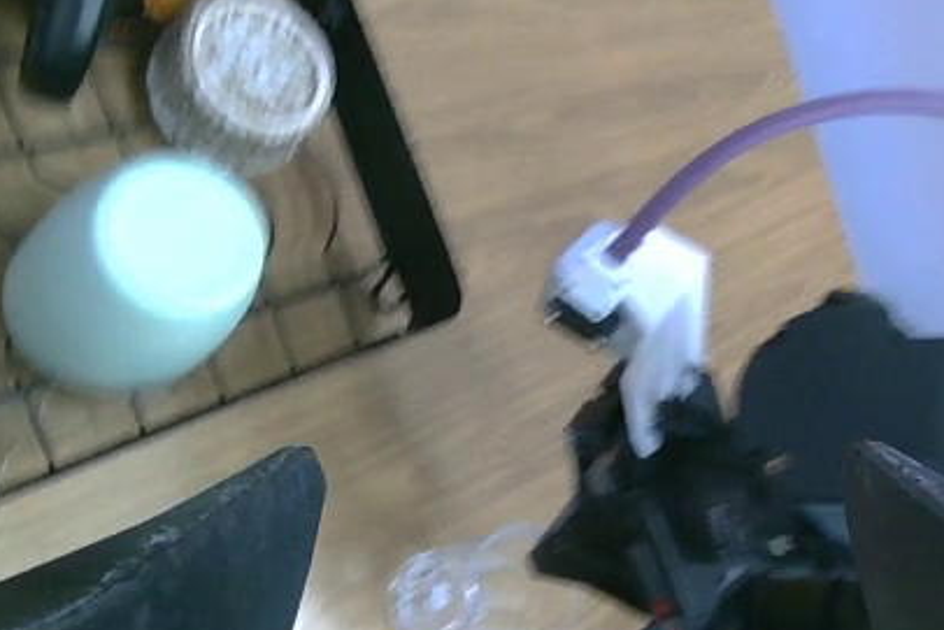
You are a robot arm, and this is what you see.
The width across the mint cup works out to 6.6 cm.
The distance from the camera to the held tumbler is 46.8 cm.
